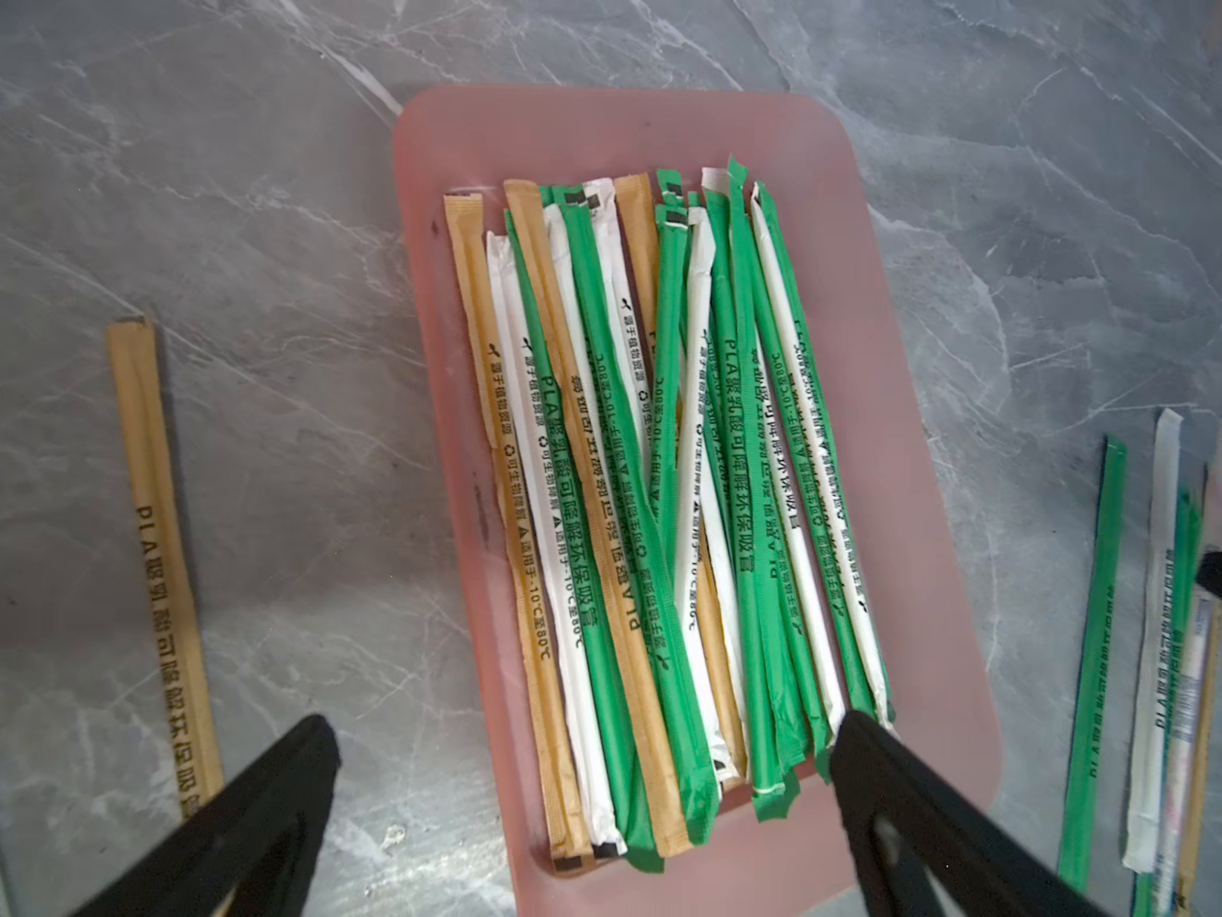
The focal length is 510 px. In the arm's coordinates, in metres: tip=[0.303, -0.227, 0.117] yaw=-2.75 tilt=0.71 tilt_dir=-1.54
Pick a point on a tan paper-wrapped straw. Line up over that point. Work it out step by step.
Tan paper-wrapped straw: pixel (570, 851)
Where the gripper would land: (513, 650)
Offset right in the image ≈ 0.022 m
Offset up in the image ≈ -0.063 m
Image right, in the arm's axes = (cos(yaw), sin(yaw)) = (cos(-2.75), sin(-2.75)) = (-0.924, -0.382)
Image up, in the arm's axes = (-sin(yaw), cos(yaw)) = (0.382, -0.924)
Move = offset right × image right + offset up × image up = 0.022 × (-0.924, -0.382) + (-0.063) × (0.382, -0.924) = (-0.044, 0.050) m
Target = tip + move = (0.303, -0.227) + (-0.044, 0.050) = (0.259, -0.177) m
Length of the move = √((-0.044)² + 0.050²) = 0.067 m
Lined up before the move (within 0.02 m)? 0.067 ≥ 0.02, so no
